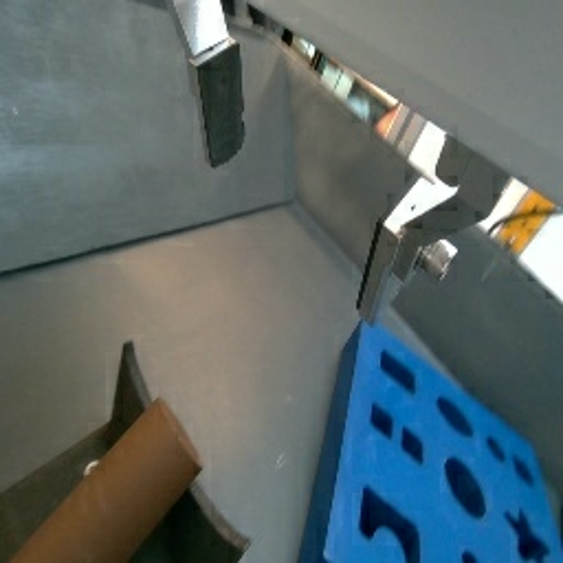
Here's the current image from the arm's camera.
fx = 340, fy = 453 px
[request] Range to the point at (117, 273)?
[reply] 35.1 cm
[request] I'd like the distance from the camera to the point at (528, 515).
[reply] 32.9 cm
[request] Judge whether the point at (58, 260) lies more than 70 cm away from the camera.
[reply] no
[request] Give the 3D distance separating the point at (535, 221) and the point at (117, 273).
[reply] 55.1 cm
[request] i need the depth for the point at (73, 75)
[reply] 34.0 cm
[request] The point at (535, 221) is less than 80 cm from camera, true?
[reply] yes
